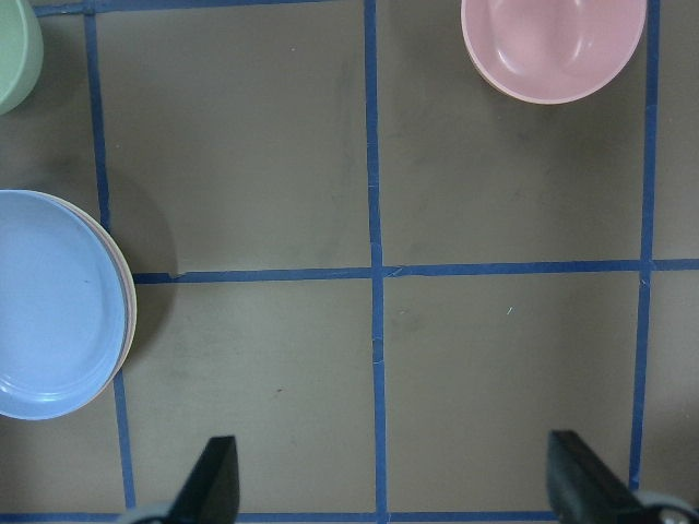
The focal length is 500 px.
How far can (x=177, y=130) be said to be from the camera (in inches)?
17.69

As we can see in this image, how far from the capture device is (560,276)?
0.45m

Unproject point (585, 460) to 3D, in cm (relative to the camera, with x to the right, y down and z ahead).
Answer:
(5.8, 5.1, 12.6)

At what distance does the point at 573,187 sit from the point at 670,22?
157 mm

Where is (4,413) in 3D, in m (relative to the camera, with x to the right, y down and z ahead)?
(-0.314, 0.138, 0.448)

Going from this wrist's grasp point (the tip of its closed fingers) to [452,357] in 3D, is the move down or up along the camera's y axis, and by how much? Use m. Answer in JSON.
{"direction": "down", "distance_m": 0.031}

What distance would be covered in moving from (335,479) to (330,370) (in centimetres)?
10.8

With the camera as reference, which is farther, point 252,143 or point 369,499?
point 369,499

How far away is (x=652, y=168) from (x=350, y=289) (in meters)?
0.29

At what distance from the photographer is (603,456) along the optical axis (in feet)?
1.55

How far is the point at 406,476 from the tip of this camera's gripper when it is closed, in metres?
0.35

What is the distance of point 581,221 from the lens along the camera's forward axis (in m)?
0.45

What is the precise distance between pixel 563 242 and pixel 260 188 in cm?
27.5

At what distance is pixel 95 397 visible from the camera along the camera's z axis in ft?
1.60

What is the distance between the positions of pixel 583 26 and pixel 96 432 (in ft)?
1.89

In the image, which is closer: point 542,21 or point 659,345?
point 542,21

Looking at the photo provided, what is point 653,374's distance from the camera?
461 mm

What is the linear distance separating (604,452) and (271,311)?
338 millimetres

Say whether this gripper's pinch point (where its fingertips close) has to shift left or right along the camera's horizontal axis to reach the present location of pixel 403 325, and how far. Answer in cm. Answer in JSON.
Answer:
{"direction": "right", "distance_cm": 3.3}

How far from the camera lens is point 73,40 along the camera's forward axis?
0.44 meters

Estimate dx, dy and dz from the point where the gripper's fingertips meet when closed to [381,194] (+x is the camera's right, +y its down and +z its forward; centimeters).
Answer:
(1.2, -11.7, 29.1)

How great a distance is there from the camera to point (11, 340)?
0.47 m

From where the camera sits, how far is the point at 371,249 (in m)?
0.46

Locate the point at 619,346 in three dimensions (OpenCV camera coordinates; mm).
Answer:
(240, 80, 459)

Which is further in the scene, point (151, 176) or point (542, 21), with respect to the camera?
point (151, 176)
